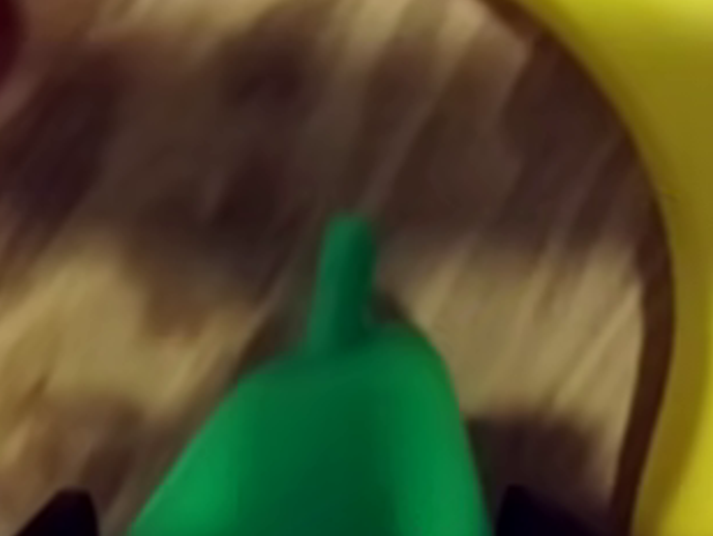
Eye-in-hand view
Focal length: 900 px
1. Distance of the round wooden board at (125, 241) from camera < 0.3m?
yes
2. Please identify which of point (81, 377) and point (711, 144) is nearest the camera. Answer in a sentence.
It's point (711, 144).
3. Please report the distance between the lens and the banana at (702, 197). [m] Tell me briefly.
0.131m from the camera.
